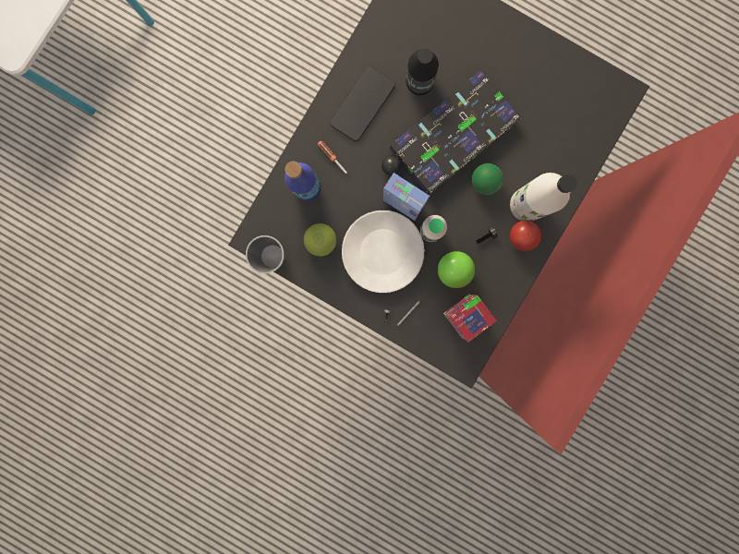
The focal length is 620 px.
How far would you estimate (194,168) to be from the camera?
7.228ft

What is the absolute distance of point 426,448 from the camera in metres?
2.182

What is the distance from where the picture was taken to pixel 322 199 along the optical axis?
1.380 meters

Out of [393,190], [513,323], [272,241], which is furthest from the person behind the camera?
[513,323]

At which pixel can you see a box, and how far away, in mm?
[469, 317], 1250 mm

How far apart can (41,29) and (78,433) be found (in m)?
1.341

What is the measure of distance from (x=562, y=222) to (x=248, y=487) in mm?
1467

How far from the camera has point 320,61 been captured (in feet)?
7.210

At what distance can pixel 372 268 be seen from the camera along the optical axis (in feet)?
4.503

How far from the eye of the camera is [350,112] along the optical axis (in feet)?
4.500

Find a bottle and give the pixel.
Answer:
(542, 196)

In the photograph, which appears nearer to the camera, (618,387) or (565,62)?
(565,62)

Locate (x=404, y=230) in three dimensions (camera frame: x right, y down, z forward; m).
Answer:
(0.076, -0.103, 1.365)

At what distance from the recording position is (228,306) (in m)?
2.198

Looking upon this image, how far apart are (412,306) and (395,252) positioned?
4.90 inches

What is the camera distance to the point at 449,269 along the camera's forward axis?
1304 millimetres

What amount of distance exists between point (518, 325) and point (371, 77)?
3.356 ft

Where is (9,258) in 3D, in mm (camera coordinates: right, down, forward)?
(-1285, -64, 2213)
